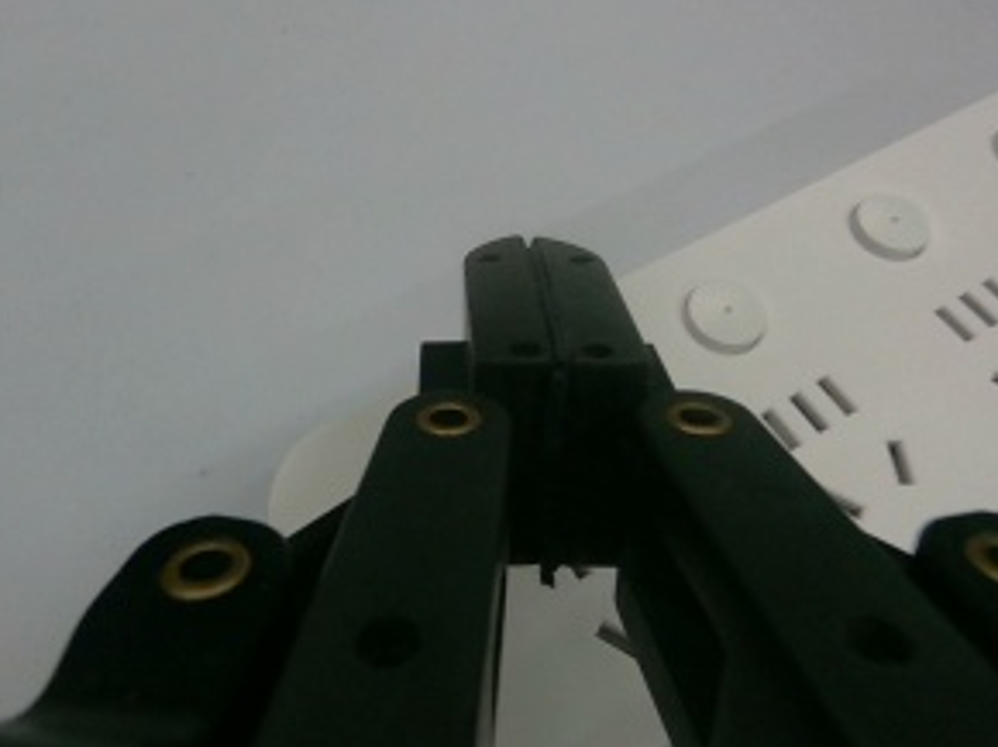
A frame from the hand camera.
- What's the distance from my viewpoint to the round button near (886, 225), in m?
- 0.147 meters
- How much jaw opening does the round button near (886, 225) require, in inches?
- 0.6 inches
